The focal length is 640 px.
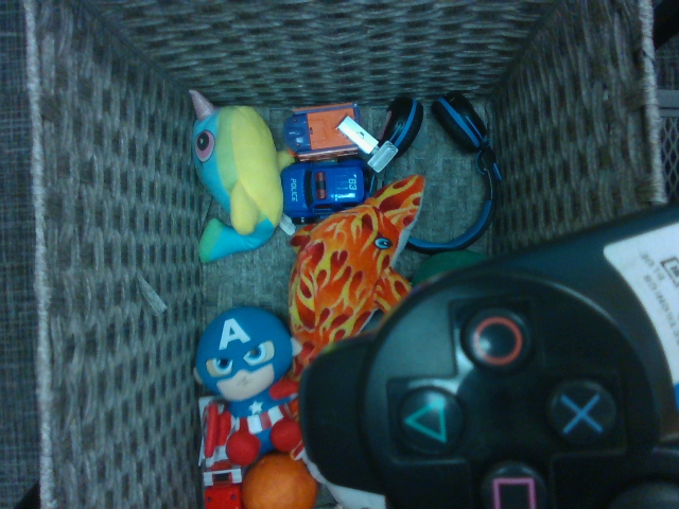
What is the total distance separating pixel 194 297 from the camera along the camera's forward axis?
0.43 m

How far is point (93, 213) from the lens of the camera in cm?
29.7

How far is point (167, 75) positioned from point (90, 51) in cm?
8.2

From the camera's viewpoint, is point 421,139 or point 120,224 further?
point 421,139

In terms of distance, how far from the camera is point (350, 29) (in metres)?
0.32

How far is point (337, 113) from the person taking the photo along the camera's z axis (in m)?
0.42

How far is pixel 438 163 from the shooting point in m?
0.44

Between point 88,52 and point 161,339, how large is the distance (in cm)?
16.5

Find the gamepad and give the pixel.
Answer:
[510, 398]

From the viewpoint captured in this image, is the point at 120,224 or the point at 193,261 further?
the point at 193,261

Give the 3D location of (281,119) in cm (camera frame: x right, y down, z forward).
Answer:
(-4.1, -8.9, 44.5)

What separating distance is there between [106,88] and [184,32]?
46 millimetres

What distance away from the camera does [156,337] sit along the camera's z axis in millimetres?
368

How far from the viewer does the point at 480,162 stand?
43.4 centimetres

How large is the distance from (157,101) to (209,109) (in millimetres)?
48

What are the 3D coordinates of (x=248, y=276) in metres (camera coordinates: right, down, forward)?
(-0.065, 0.020, 0.456)

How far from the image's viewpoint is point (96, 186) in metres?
0.30
